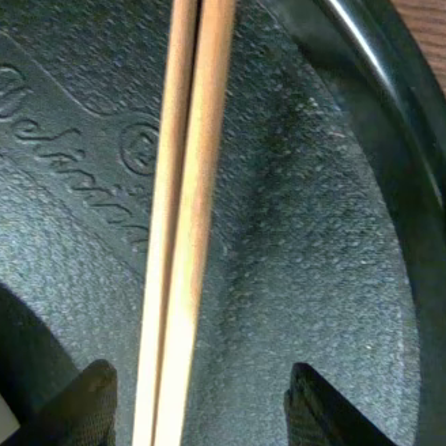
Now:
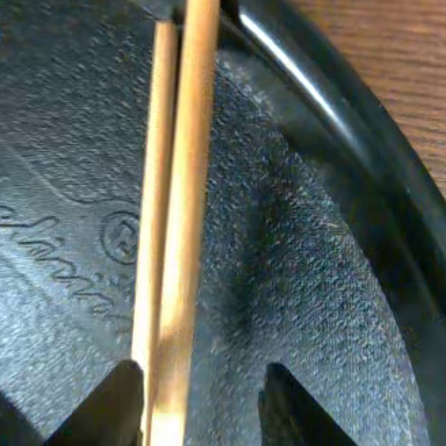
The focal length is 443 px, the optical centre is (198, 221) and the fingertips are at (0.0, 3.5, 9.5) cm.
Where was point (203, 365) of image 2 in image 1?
[214, 272]
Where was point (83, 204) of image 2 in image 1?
[104, 116]
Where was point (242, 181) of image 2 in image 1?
[257, 92]
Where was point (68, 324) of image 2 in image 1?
[87, 235]
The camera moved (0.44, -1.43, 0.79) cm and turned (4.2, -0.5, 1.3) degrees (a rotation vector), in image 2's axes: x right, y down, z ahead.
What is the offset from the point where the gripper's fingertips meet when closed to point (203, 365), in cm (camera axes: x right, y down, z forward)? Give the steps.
Match in image 1: (214, 272)
Lens distortion: small
Corrected for the turn = (214, 272) rotated by (-4.2, 0.5, -1.3) degrees = (220, 305)
Shift in y = 305 - 365 = -60 px
Pixels from centre = 305 - 221 = 84 px
Depth = (focal length * move down - pixels from centre * move ahead) / shift = (443 * (-1.43) - 84 * 0.79) / (-60) = (-633.49 - 66.36) / (-60) = -699.85 / (-60) = 11.7 cm
Right of the camera = (x - centre x) * depth / focal length = (203 - 198) * 11.7 / 443 = 0.1 cm
Down from the camera = (y - centre y) * depth / focal length = (365 - 221) * 11.7 / 443 = 3.8 cm
Offset = (right, down, depth) - fingertips = (0.1, 3.8, 11.7) - (0.0, 3.5, 9.5) = (0.1, 0.3, 2.2) cm
Between the fingers? no
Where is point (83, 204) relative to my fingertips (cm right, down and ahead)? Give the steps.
Match in image 1: (104, 116)
Lens distortion: small
Corrected for the turn = (104, 116) rotated by (-4.2, 0.5, -1.3) degrees = (107, 152)
Shift in y = 152 - 204 = -52 px
Pixels from centre = 152 - 221 = -69 px
Depth = (focal length * move down - pixels from centre * move ahead) / shift = (443 * (-1.43) - (-69) * 0.79) / (-52) = (-633.49 - (-54.51)) / (-52) = -578.98 / (-52) = 11.1 cm
Right of the camera = (x - centre x) * depth / focal length = (83 - 198) * 11.1 / 443 = -2.9 cm
Down from the camera = (y - centre y) * depth / focal length = (204 - 221) * 11.1 / 443 = -0.4 cm
Offset = (right, down, depth) - fingertips = (-2.9, -0.4, 11.1) - (0.0, 3.5, 9.5) = (-2.9, -3.9, 1.6) cm
Between the fingers? no
